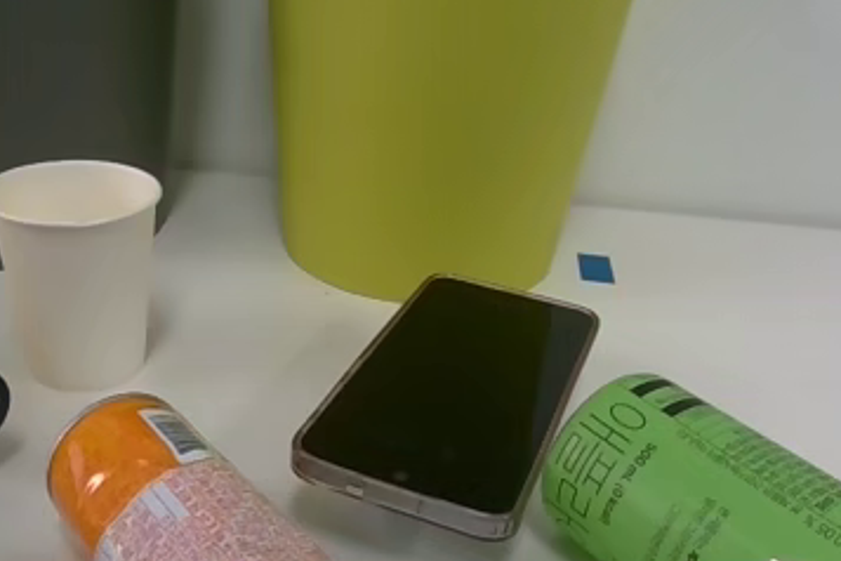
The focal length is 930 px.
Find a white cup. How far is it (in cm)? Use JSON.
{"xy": [76, 258], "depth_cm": 35.7}
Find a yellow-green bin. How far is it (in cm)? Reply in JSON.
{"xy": [448, 17], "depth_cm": 39.7}
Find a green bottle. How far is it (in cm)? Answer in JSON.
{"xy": [755, 557], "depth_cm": 25.5}
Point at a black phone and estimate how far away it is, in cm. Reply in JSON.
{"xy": [460, 406], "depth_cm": 33.4}
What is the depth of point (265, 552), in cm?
24.8
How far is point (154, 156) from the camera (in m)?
0.53
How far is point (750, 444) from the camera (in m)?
0.28
